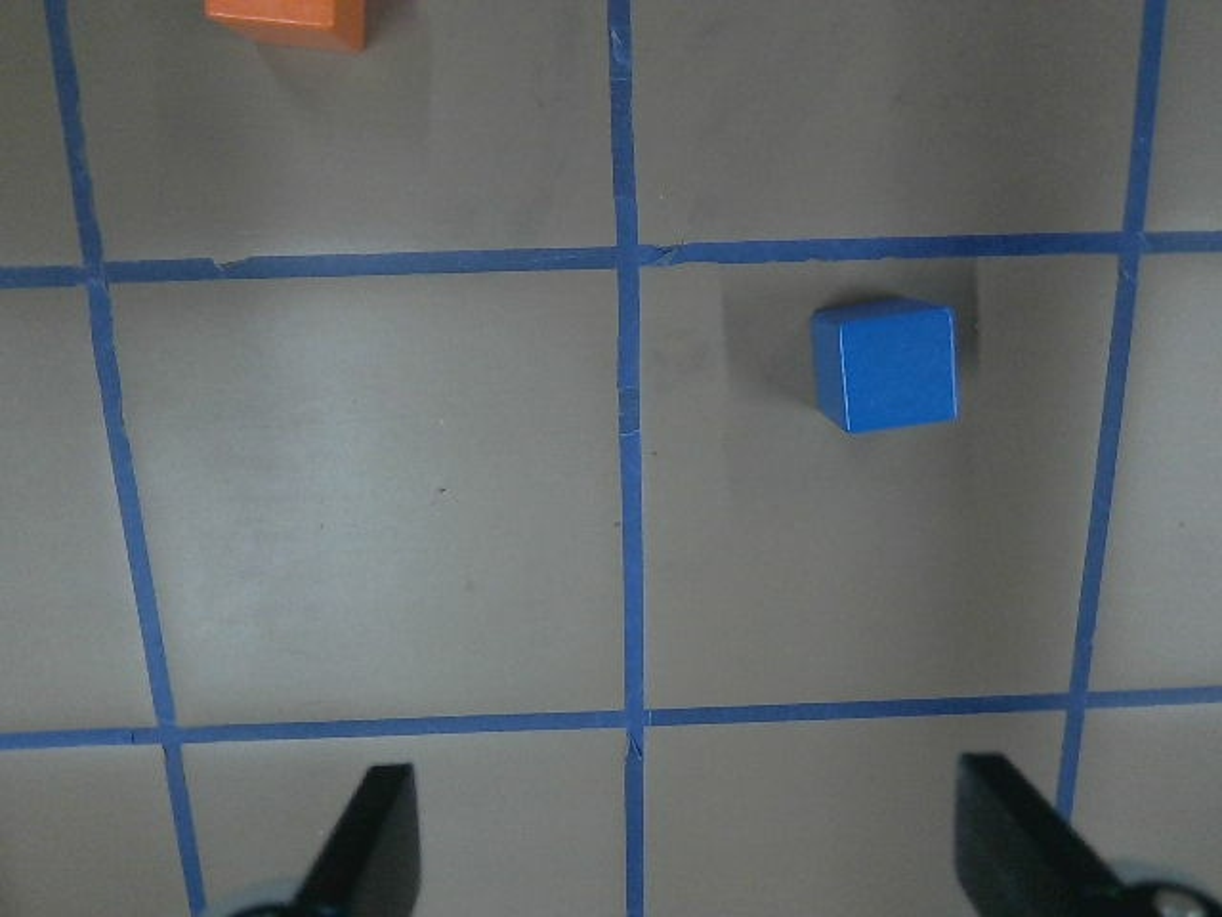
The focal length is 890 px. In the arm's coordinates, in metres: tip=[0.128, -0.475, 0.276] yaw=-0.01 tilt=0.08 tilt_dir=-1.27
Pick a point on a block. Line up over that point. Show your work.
Block: at (884, 354)
Where the gripper would land: (626, 470)
Error right in the picture ≈ 0.109 m
Error up in the picture ≈ 0.058 m
Picture right, in the arm's axes = (cos(yaw), sin(yaw)) = (cos(-0.01), sin(-0.01)) = (1.000, -0.010)
Picture up, in the arm's axes = (-sin(yaw), cos(yaw)) = (0.010, 1.000)
Move = error right × picture right + error up × picture up = 0.109 × (1.000, -0.010) + 0.058 × (0.010, 1.000) = (0.110, 0.057) m
Target = tip + move = (0.128, -0.475) + (0.110, 0.057) = (0.238, -0.418) m
Distance to move = √(0.110² + 0.057²) = 0.124 m
Already lined up (within 0.02 m)? 0.124 ≥ 0.02, so no
